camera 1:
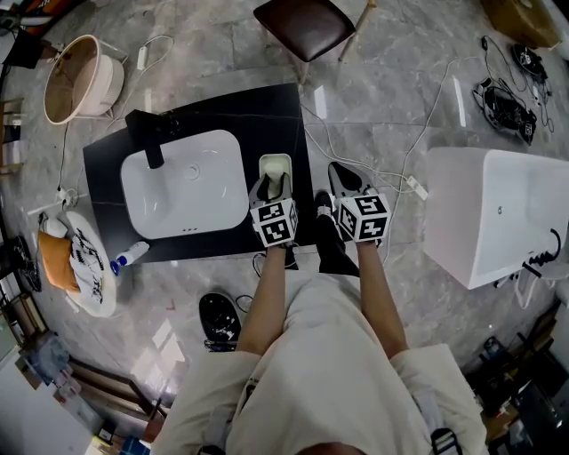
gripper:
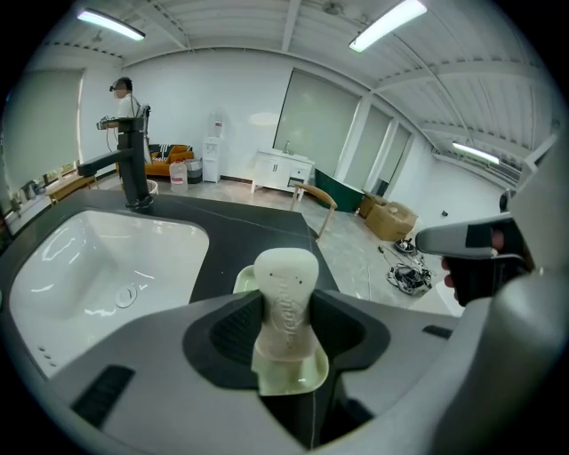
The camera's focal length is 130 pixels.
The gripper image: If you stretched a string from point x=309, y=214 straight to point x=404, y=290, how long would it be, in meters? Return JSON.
{"value_m": 1.60}
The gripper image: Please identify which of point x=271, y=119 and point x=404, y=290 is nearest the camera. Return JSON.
{"value": "point x=404, y=290"}
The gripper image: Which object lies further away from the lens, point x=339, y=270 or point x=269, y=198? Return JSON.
{"value": "point x=269, y=198"}
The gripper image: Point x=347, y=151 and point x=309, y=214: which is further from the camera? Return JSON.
{"value": "point x=347, y=151"}
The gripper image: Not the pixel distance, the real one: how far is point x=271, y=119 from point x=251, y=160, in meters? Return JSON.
{"value_m": 0.83}
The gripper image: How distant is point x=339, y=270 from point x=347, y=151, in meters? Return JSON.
{"value_m": 2.42}
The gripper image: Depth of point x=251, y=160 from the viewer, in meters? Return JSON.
{"value_m": 2.33}
